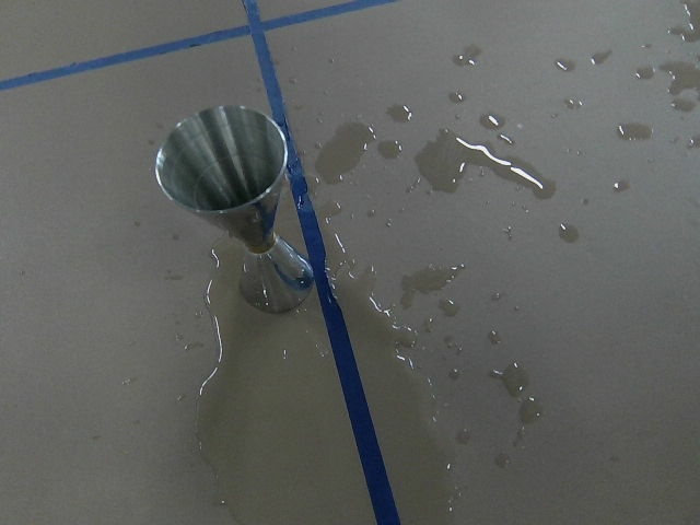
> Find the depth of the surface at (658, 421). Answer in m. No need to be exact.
0.25 metres.
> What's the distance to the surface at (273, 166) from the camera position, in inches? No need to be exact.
8 inches.
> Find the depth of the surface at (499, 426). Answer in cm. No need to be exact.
25 centimetres.
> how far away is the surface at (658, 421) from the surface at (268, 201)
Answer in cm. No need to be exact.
22 centimetres.
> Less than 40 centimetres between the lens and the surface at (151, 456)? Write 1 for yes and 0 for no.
1
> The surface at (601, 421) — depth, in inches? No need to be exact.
10 inches.
